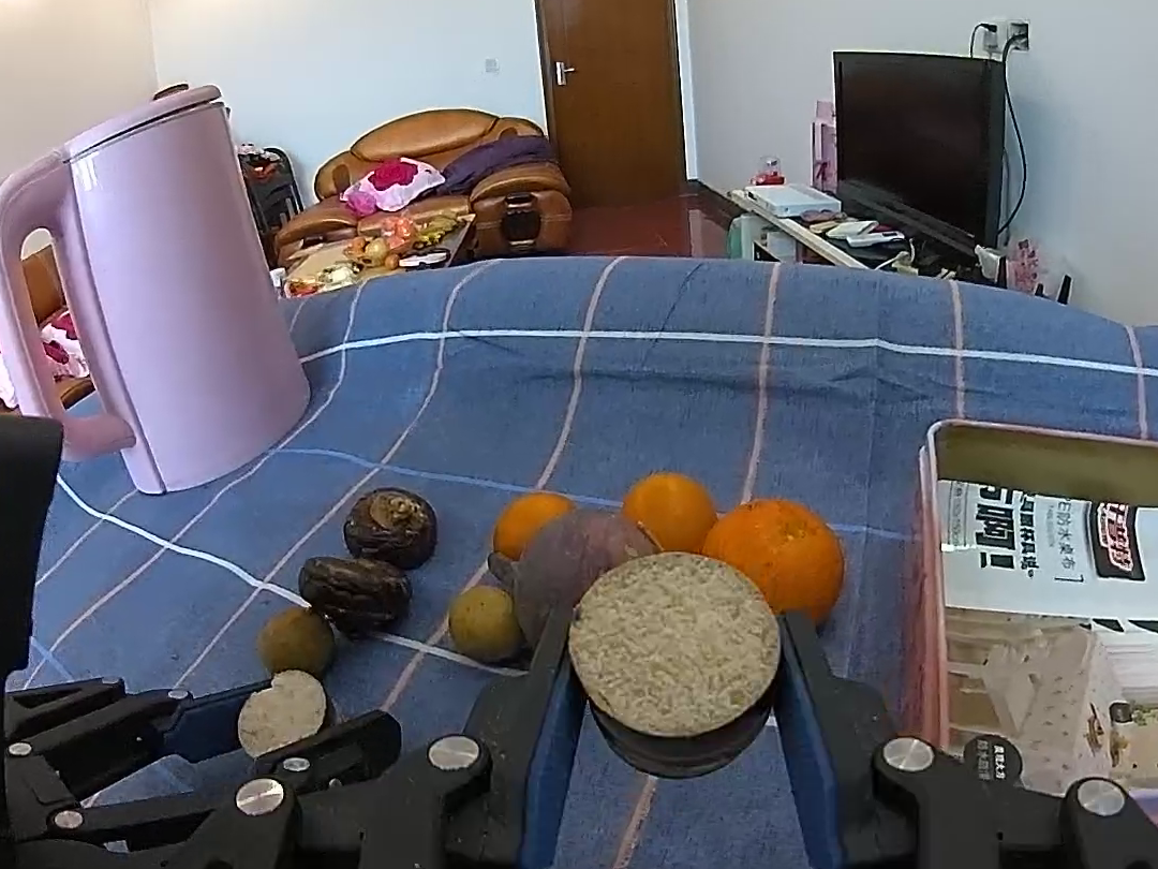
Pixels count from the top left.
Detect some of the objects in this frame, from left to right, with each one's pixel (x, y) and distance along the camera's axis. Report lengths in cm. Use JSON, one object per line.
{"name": "dark brown dried date", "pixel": [360, 599], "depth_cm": 20.4}
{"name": "dark brown dried date", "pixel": [398, 527], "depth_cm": 24.1}
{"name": "small green fruit", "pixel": [484, 627], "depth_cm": 19.6}
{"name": "brown leather sofa", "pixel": [520, 208], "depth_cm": 298.7}
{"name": "orange fruit", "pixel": [521, 519], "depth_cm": 22.6}
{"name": "purple round fruit", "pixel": [574, 549], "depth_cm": 18.4}
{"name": "orange fruit", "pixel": [677, 511], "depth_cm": 22.5}
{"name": "orange fruit", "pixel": [791, 555], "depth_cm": 19.6}
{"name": "black television", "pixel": [920, 137], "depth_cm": 146.6}

